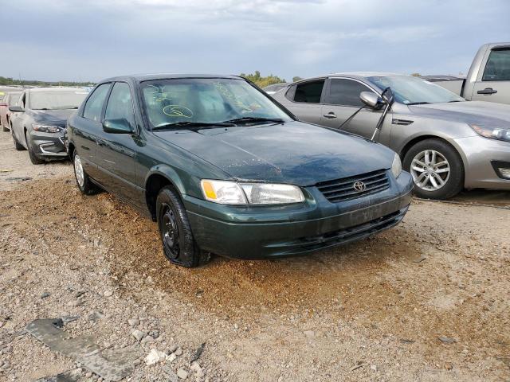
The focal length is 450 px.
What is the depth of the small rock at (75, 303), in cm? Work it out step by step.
Endpoints: (67, 305), (82, 301)
Real span: about 10.3 cm
Span in pixels = sqrt((82 - 67)^2 + (305 - 301)^2) = 16 px
Distance = focal length * real span / span in pixels = 450 * 10.3 / 16 = 289.7 cm
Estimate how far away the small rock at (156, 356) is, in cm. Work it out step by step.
Endpoints: (145, 357), (165, 356)
Real span: about 11.2 cm
Span in pixels = sqrt((165 - 145)^2 + (357 - 356)^2) = 20 px
Distance = focal length * real span / span in pixels = 450 * 11.2 / 20 = 252.0 cm
